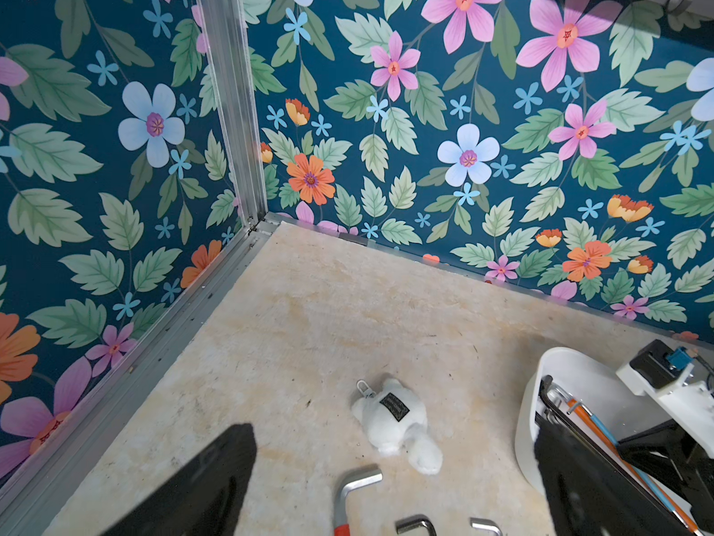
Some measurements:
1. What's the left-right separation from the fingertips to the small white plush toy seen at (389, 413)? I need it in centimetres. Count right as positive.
-1.3
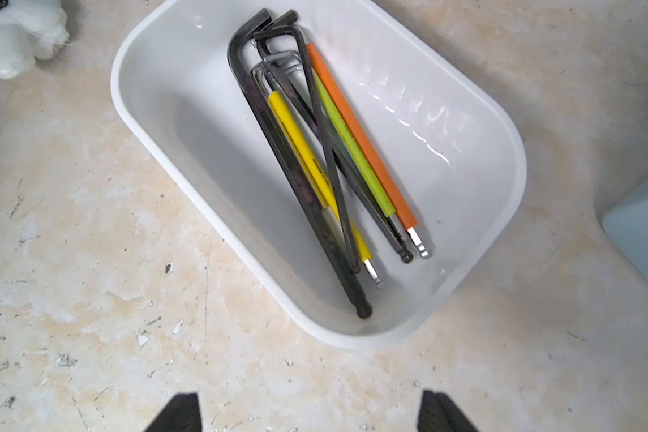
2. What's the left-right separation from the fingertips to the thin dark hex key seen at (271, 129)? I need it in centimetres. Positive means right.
-1.7
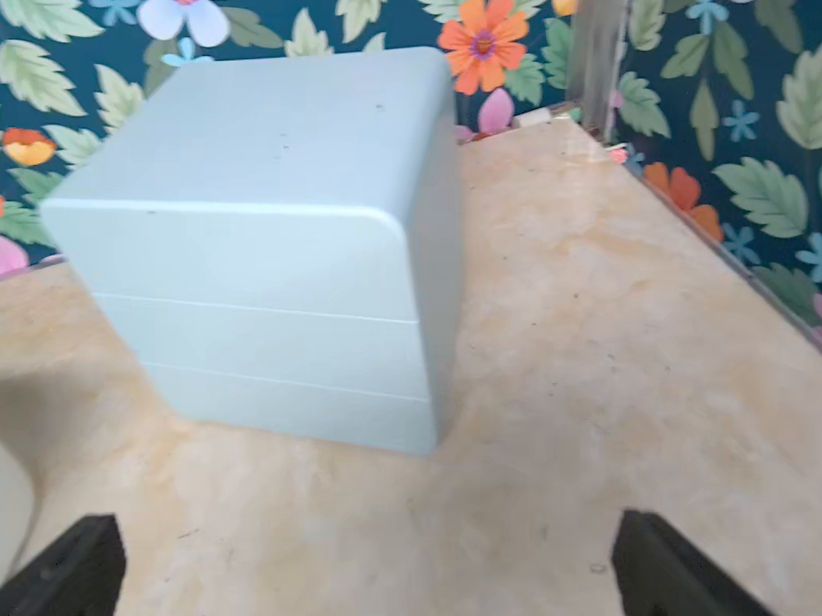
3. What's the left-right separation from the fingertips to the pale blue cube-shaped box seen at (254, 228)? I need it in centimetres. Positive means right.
-3.7
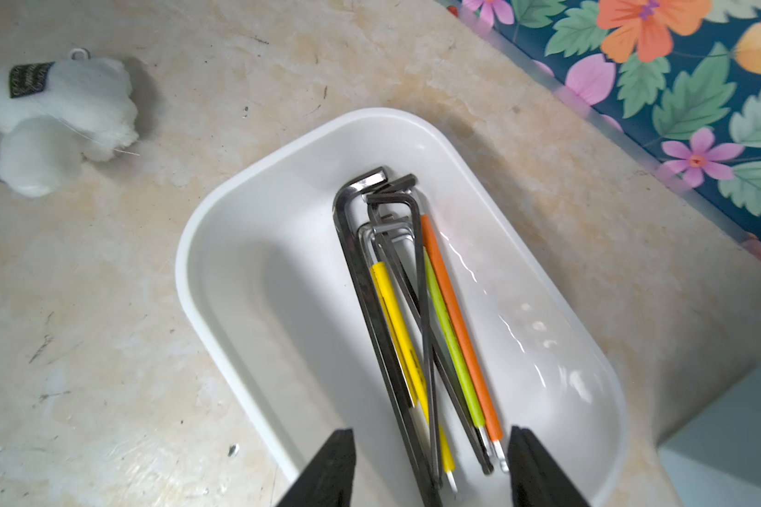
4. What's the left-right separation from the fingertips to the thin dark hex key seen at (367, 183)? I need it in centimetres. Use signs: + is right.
-3.9
